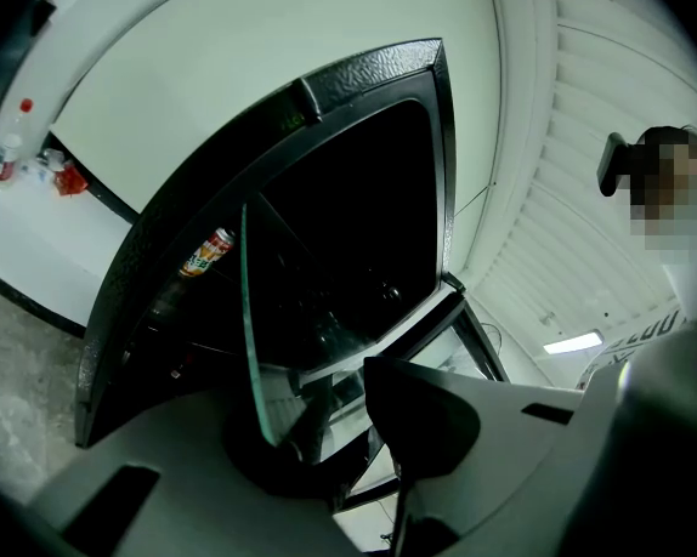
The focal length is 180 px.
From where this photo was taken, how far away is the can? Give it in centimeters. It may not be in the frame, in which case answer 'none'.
24.2 cm
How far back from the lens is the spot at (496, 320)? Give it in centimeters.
278.4 cm
